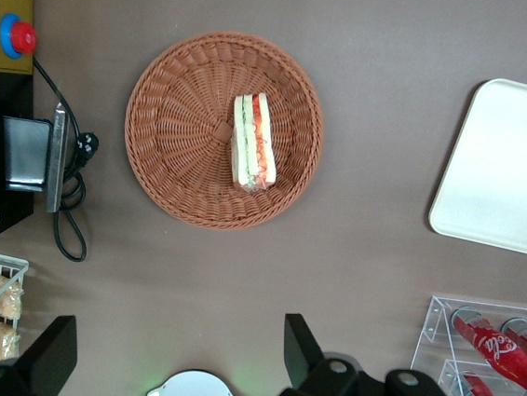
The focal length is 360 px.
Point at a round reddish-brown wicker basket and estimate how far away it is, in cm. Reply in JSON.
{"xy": [176, 127], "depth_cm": 57.0}
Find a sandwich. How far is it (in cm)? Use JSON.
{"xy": [253, 141], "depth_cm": 50.1}
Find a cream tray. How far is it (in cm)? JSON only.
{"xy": [490, 186], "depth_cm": 60.0}
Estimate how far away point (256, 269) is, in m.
0.639
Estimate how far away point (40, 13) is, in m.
0.544
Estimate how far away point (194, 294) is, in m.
0.650
